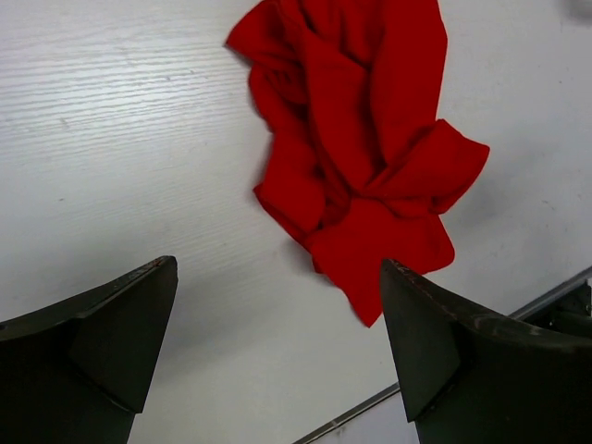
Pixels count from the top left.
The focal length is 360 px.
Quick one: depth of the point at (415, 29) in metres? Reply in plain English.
About 0.271 m.
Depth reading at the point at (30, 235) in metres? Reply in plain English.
I'd estimate 0.247 m.
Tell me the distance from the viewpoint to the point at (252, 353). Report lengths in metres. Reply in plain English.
It's 0.337 m away.
